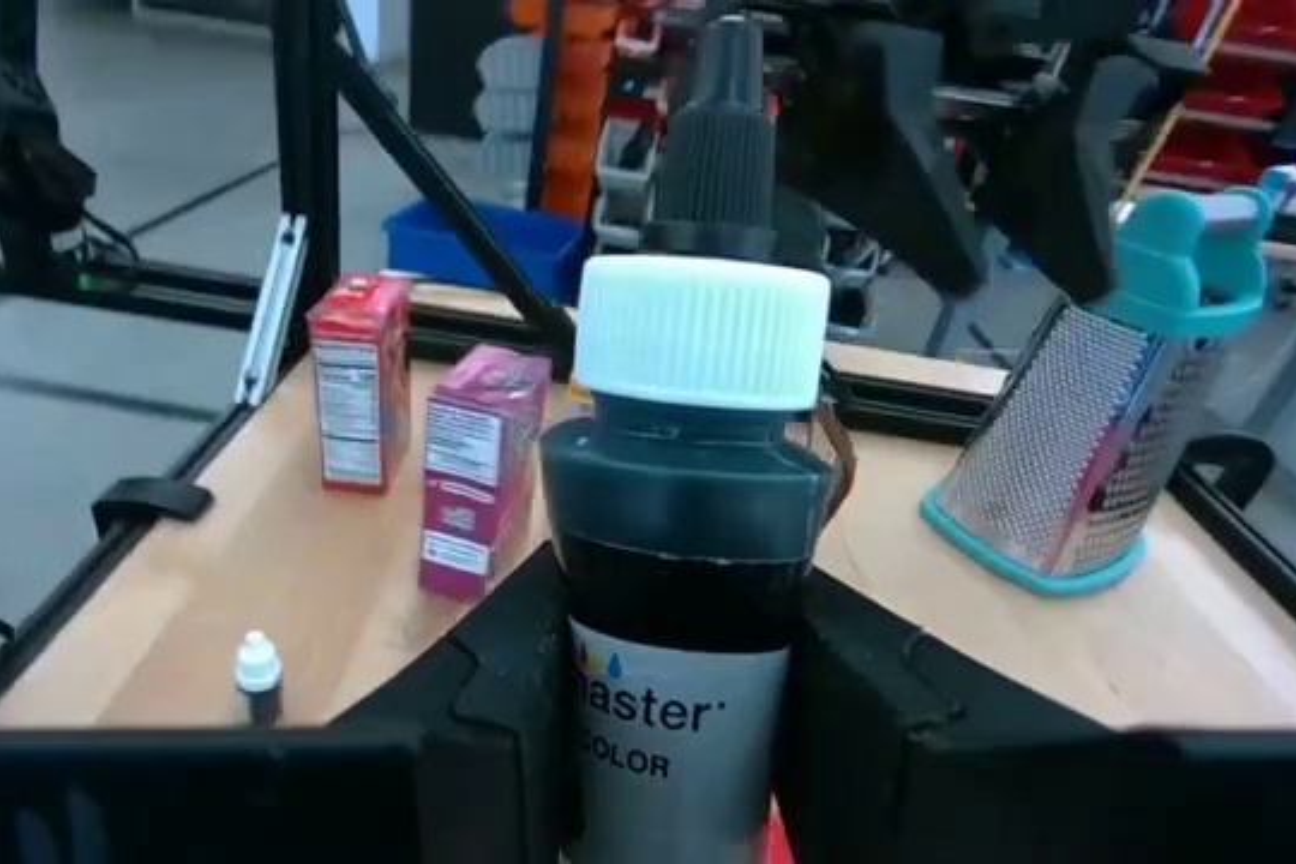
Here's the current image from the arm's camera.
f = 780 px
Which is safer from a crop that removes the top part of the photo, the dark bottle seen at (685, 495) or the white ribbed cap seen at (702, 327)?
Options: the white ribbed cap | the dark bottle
the dark bottle
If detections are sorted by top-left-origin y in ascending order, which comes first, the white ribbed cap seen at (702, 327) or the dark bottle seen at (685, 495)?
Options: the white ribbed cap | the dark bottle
the white ribbed cap
